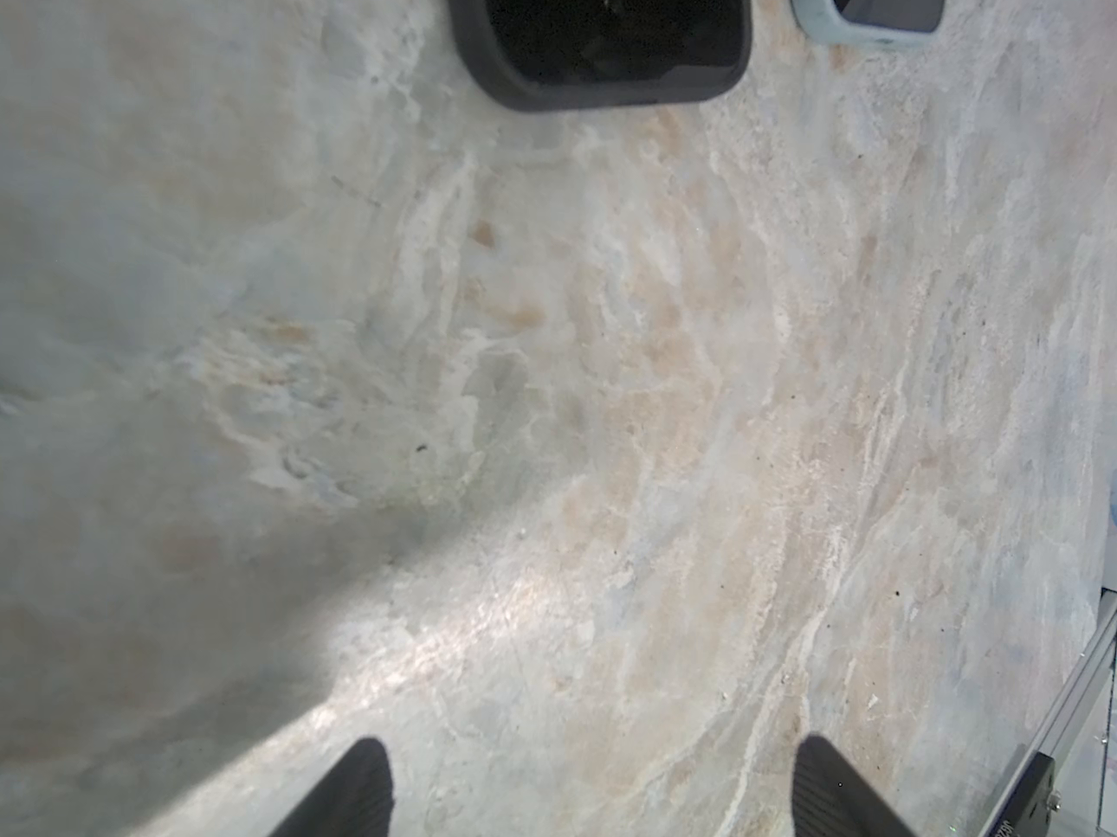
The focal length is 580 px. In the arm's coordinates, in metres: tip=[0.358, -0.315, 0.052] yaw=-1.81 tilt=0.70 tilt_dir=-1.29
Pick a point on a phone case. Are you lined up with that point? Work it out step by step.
Phone case: pixel (689, 84)
Spot straight below the gripper: (476, 664)
Gap right in the picture ≈ 0.050 m
Gap up in the picture ≈ 0.117 m
Picture right, in the arm's axes = (cos(yaw), sin(yaw)) = (cos(-1.81), sin(-1.81)) = (-0.237, -0.972)
Picture up, in the arm's axes = (-sin(yaw), cos(yaw)) = (0.972, -0.237)
Move = gap right × picture right + gap up × picture up = 0.050 × (-0.237, -0.972) + 0.117 × (0.972, -0.237) = (0.102, -0.076) m
New position = tip + move = (0.358, -0.315) + (0.102, -0.076) = (0.460, -0.391) m
Length of the move = √(0.102² + (-0.076)²) = 0.127 m
Lined up (within 0.02 m)? 0.127 ≥ 0.02, so no
